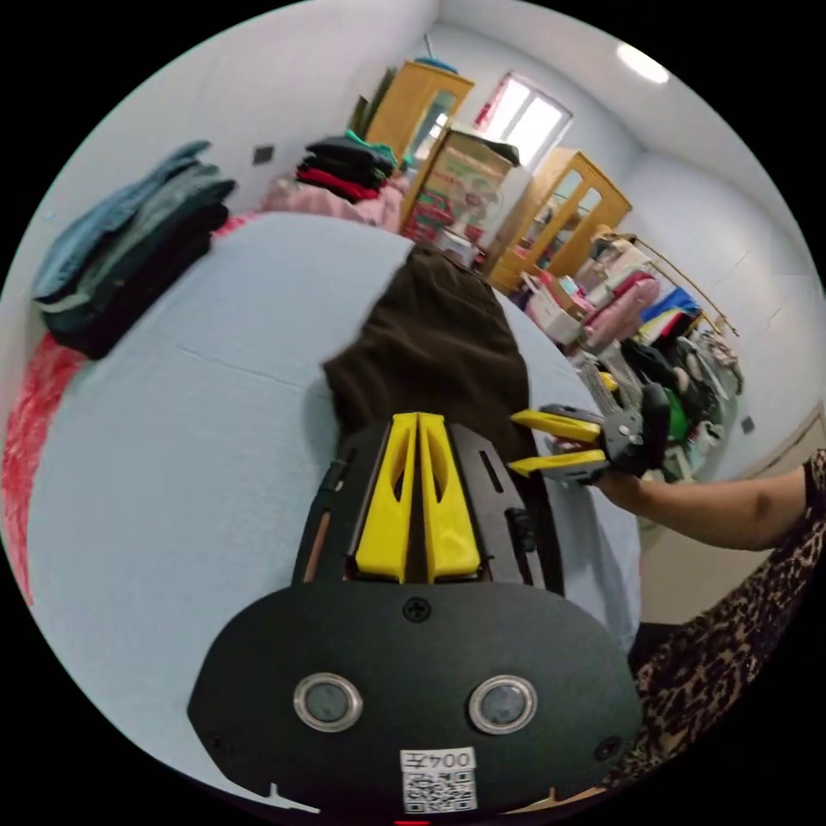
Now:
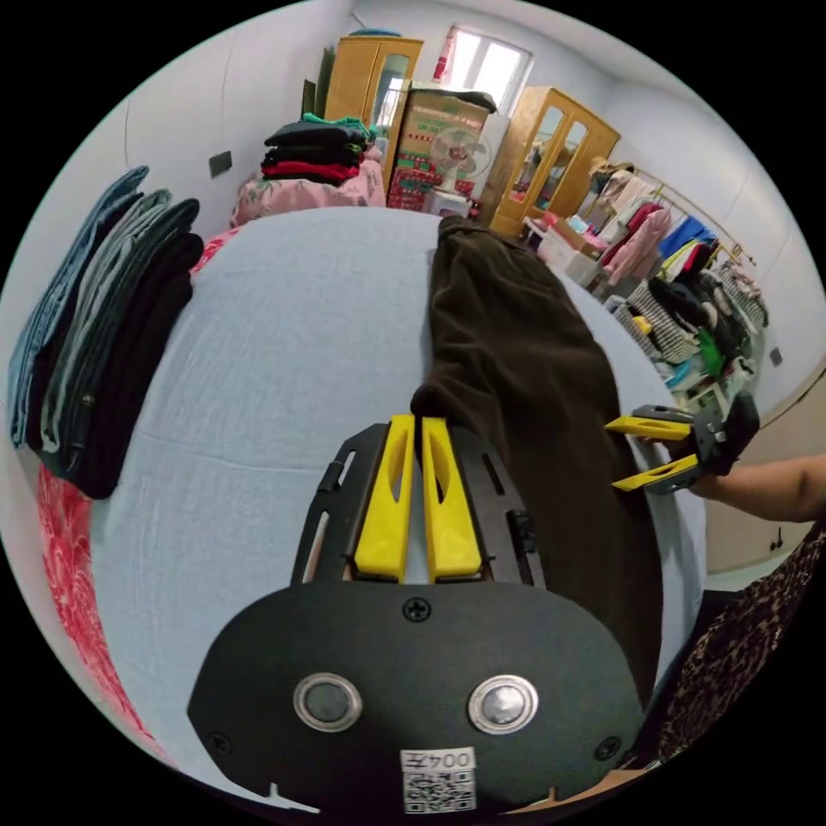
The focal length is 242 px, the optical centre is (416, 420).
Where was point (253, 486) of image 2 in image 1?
[203, 376]
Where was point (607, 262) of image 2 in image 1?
[588, 324]
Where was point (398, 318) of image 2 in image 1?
[350, 302]
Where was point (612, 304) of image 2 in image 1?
[582, 359]
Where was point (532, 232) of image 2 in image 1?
[527, 288]
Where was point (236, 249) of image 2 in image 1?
[253, 231]
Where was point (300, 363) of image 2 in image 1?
[268, 312]
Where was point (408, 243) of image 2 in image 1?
[384, 257]
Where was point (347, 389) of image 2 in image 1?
[292, 334]
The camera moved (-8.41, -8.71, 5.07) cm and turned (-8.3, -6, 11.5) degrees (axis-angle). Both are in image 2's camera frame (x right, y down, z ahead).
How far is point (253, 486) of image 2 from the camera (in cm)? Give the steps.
Same point in image 1: (203, 376)
Lens distortion: too large to triangulate
Depth ≈ 16.9 cm
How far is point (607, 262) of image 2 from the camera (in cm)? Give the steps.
Same point in image 1: (588, 324)
Lens distortion: too large to triangulate
Depth ≈ 129.8 cm
